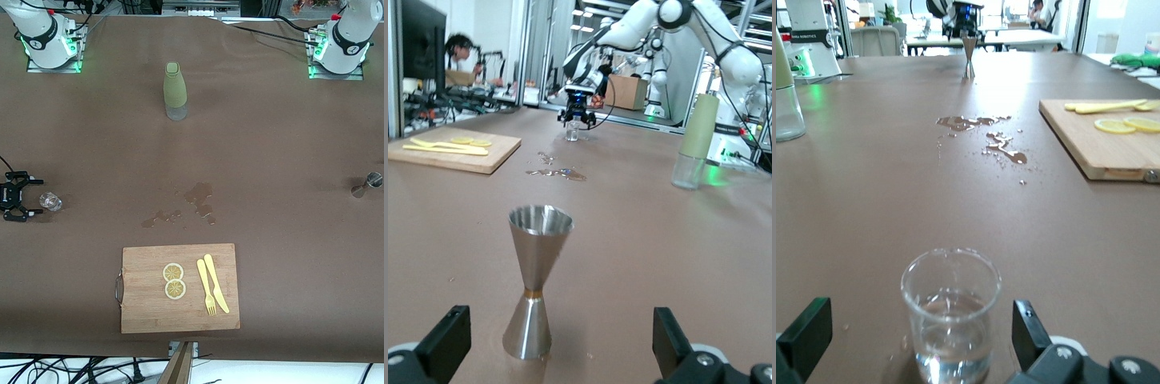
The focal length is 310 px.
Estimate the distance from the camera to pixel (847,336). No need to be exact. Say it as you would aloud. -> Eighteen centimetres
how far away is the cup at pixel (951,316) from the camera in this shot
No need to be exact. Say it as you would aloud. -> Twenty centimetres
distance camera pixel (942,290)
No need to be exact. Say it as you would aloud. -> Twenty-two centimetres
How far does the camera sit from pixel (947,367)? No need to be exact. Say it as you would aloud. -> Seventeen centimetres
the depth at pixel (1040,123)? No need to be exact. Say it as you would aloud. -> Fifty-six centimetres
I'd like the distance from the camera to pixel (798,290). No need to be exact. Say it as you would aloud. -> Twenty-one centimetres
Which one is more in the foreground, pixel (990,185) or pixel (852,331)? -> Pixel (852,331)
Calculate the distance from pixel (942,290) to pixel (847,336). No need to be exact. Say it as you would aloud. -> Seven centimetres
